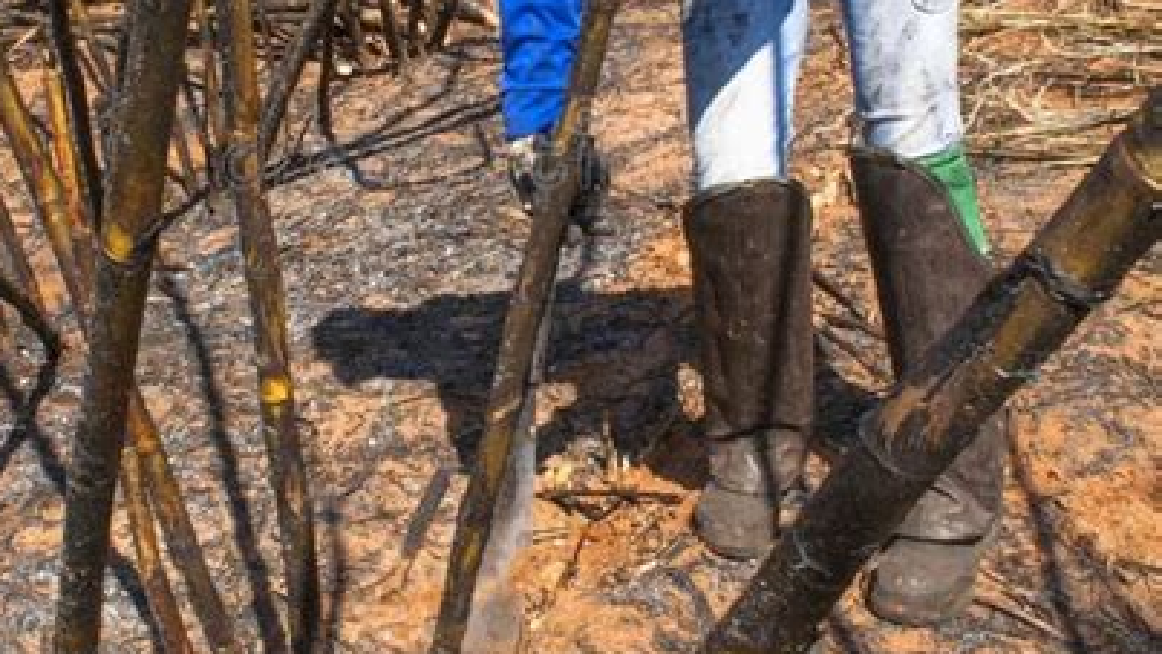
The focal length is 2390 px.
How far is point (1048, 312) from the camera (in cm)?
131.8
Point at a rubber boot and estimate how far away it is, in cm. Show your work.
Position in the image: (915, 324)
Opposite edges: (909, 162), (944, 617)
Size in pixels = √((944 − 909)² + (617 − 162)²) = 456 px
True size ≈ 47.9 cm
Depth = focal length × true size ÷ size in pixels = 2390 × 47.9 ÷ 456 = 251.1 cm
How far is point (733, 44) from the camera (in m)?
2.510
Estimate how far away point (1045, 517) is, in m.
2.616
